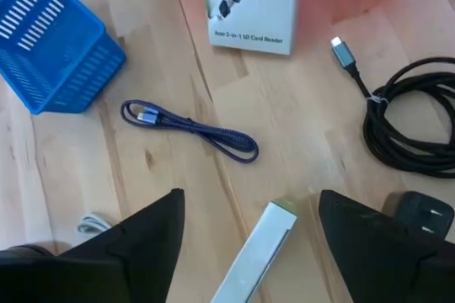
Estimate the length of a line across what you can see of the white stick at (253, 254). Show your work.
True size ≈ 1.5 cm
Opposite edges: (242, 247), (270, 264)
Size in pixels = √((270 − 242)² + (264 − 247)²) = 33 px
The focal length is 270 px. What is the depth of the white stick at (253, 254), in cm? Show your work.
Depth = focal length × true size / size in pixels = 270 × 1.5 / 33 = 12.3 cm
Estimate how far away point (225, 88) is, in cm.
27.4
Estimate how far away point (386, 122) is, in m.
0.224
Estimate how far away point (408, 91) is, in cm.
21.9
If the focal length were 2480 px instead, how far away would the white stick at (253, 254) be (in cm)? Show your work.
Depth = focal length × true size / size in pixels = 2480 × 1.5 / 33 = 112.7 cm
